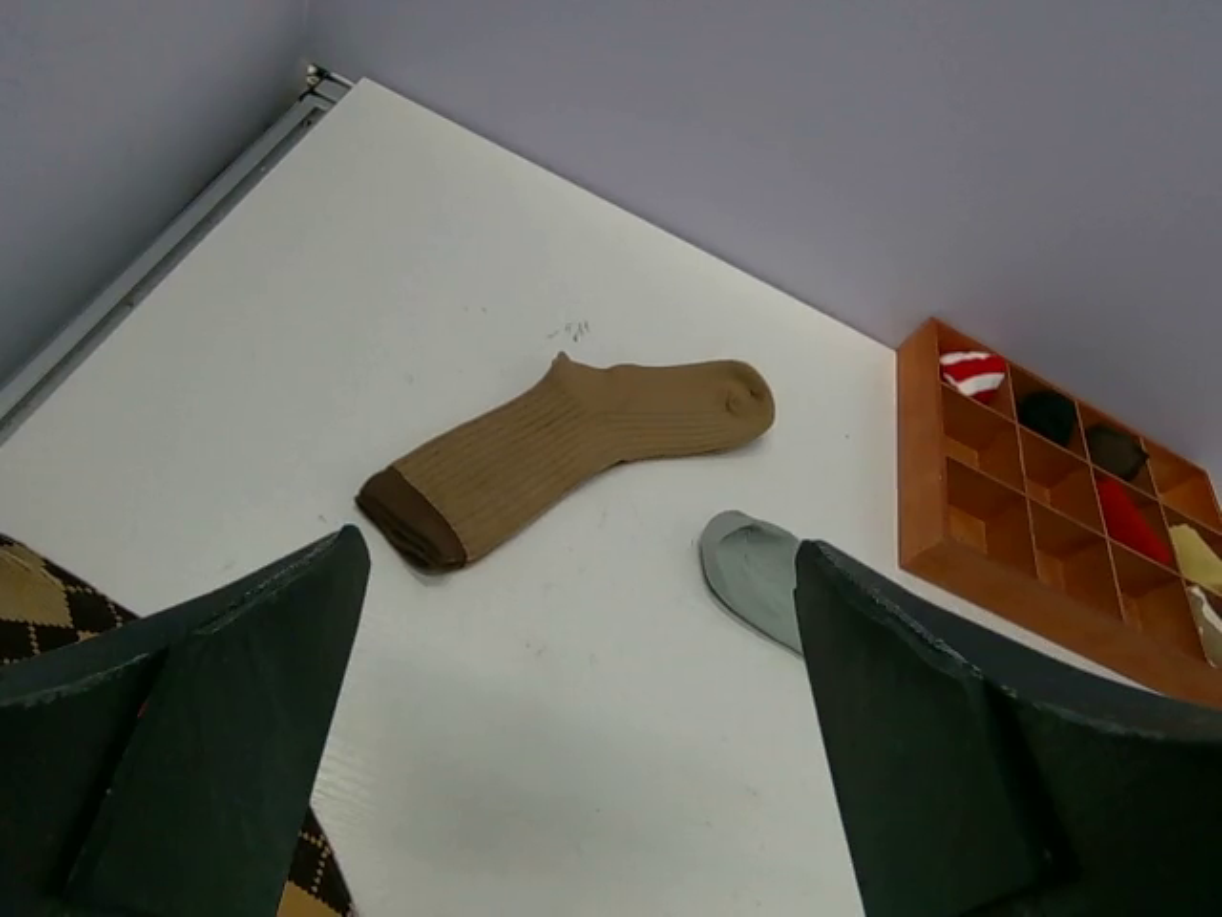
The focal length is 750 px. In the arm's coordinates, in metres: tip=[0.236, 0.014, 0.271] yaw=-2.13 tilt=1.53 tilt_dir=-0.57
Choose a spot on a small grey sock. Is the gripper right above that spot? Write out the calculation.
Small grey sock: at (749, 554)
Going straight down, the gripper lands at: (369, 811)
Gap right in the picture ≈ 0.211 m
Gap up in the picture ≈ 0.178 m
Picture right, in the arm's axes = (cos(yaw), sin(yaw)) = (cos(-2.13), sin(-2.13)) = (-0.531, -0.848)
Picture up, in the arm's axes = (-sin(yaw), cos(yaw)) = (0.848, -0.531)
Move = gap right · picture right + gap up · picture up = 0.211 · (-0.531, -0.848) + 0.178 · (0.848, -0.531) = (0.039, -0.273) m
Goal = tip + move = (0.236, 0.014) + (0.039, -0.273) = (0.275, -0.259) m
Distance to move = √(0.039² + (-0.273)²) = 0.276 m
Lined up (within 0.02 m)? 0.276 ≥ 0.02, so no
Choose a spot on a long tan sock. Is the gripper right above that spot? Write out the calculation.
Long tan sock: at (461, 495)
Going straight down, the gripper lands at: (369, 811)
Gap right in the picture ≈ 0.015 m
Gap up in the picture ≈ 0.171 m
Picture right, in the arm's axes = (cos(yaw), sin(yaw)) = (cos(-2.13), sin(-2.13)) = (-0.531, -0.848)
Picture up, in the arm's axes = (-sin(yaw), cos(yaw)) = (0.848, -0.531)
Move = gap right · picture right + gap up · picture up = 0.015 · (-0.531, -0.848) + 0.171 · (0.848, -0.531) = (0.137, -0.104) m
Goal = tip + move = (0.236, 0.014) + (0.137, -0.104) = (0.373, -0.090) m
Distance to move = √(0.137² + (-0.104)²) = 0.172 m
Lined up (within 0.02 m)? 0.172 ≥ 0.02, so no
